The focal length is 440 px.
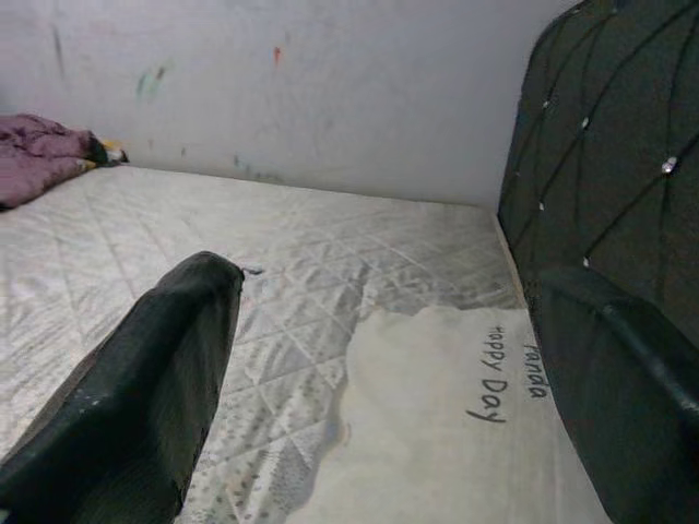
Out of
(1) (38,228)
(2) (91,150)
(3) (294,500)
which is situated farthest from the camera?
(2) (91,150)

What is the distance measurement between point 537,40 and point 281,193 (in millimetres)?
789

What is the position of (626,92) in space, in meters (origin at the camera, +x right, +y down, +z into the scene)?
(0.360, -0.215, 0.577)

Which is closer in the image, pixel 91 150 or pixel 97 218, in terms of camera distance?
pixel 97 218

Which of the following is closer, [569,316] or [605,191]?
[569,316]

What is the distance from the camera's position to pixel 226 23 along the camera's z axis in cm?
127.0

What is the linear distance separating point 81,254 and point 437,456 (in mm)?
884

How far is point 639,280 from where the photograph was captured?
48.6cm

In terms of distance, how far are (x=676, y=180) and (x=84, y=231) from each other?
1120 millimetres

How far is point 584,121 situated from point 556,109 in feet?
0.532

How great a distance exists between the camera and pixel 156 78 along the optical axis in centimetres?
138.0

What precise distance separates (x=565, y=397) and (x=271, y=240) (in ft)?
3.261

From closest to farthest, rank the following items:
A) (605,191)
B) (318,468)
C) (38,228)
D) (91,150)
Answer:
1. (318,468)
2. (605,191)
3. (38,228)
4. (91,150)

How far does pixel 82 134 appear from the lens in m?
1.400

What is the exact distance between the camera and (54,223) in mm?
1075

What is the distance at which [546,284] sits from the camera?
0.094 m

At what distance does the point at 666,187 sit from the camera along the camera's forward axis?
0.462 m

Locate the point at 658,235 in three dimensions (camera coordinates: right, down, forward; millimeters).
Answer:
(323, -23, 465)

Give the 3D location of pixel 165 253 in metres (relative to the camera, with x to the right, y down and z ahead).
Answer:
(-0.399, -0.008, 0.961)

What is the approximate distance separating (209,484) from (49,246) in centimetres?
73.6

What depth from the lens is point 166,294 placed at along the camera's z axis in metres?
0.074

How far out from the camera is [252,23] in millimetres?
1255

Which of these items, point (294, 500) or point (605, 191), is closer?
point (294, 500)
